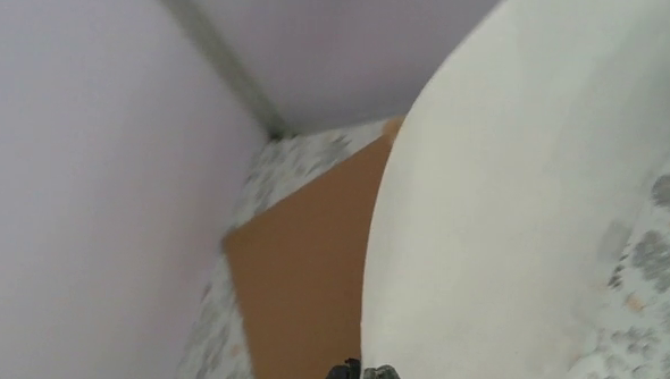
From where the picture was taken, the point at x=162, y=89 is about 28.2 in away.
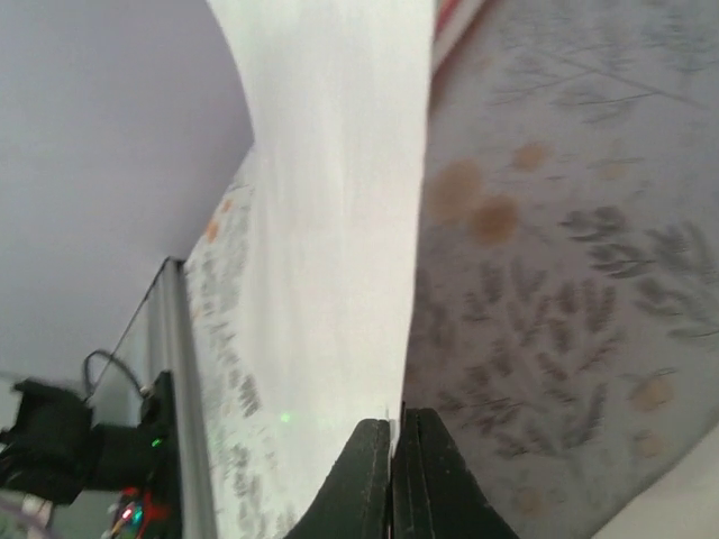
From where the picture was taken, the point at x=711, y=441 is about 6.1 in away.
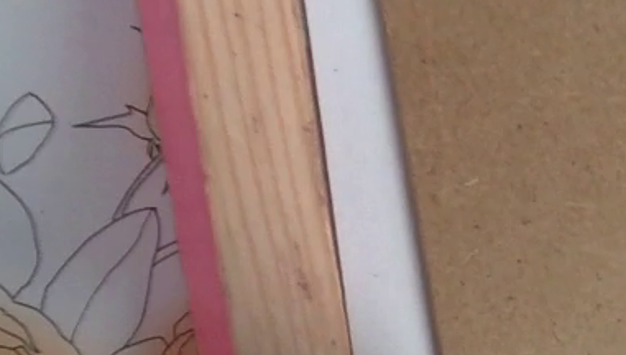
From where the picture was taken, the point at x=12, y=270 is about 3.4 in away.
